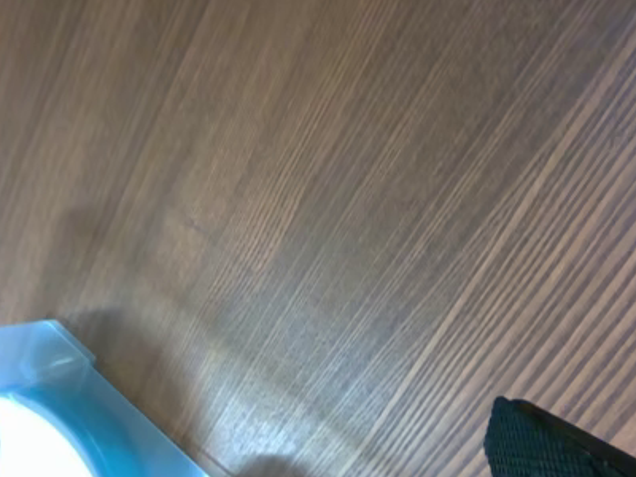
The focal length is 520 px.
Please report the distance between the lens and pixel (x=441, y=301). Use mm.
333 millimetres
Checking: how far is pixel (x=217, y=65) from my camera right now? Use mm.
377 millimetres
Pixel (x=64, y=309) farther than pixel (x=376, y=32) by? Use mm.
126 millimetres
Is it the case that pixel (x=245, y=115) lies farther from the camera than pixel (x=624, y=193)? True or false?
True
